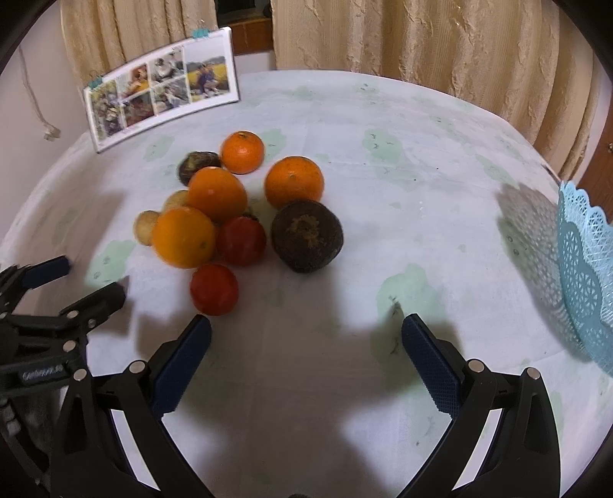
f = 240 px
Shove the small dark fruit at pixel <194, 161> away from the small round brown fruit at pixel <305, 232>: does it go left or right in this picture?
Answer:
left
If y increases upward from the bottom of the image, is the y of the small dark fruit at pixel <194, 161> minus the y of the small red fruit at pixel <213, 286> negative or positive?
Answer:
positive
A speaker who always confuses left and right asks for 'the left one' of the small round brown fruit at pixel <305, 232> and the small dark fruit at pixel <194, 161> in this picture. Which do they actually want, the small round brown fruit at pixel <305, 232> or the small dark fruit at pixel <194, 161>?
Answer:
the small round brown fruit
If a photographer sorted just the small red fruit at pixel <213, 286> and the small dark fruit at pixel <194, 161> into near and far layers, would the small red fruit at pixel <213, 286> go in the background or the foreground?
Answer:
the foreground
